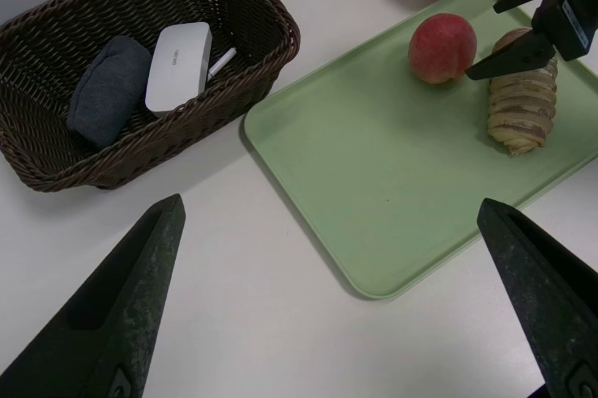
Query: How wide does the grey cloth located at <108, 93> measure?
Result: Probably around 2.5 inches.
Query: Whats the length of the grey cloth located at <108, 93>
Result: 4.8 inches.
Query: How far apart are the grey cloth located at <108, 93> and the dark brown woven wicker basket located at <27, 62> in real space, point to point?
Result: Roughly 3.8 inches in a straight line.
